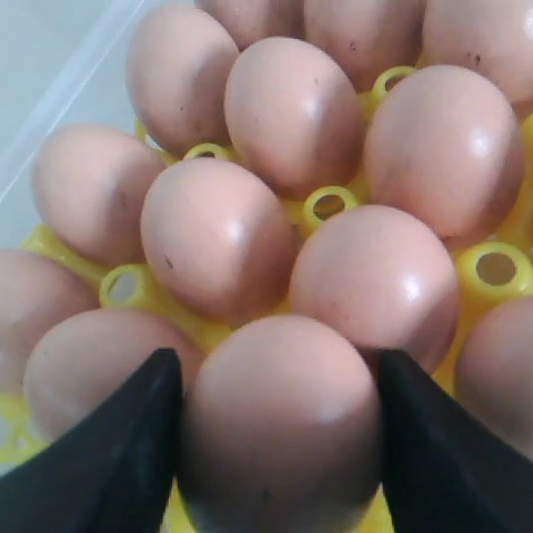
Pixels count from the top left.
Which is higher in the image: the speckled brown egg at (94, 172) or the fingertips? The speckled brown egg at (94, 172) is higher in the image.
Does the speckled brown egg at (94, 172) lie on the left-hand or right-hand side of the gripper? Left, no doubt.
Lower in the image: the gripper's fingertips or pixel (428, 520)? In the image, pixel (428, 520) appears lower than the gripper's fingertips.
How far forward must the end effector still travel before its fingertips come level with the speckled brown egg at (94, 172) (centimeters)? Still 6.2 cm.
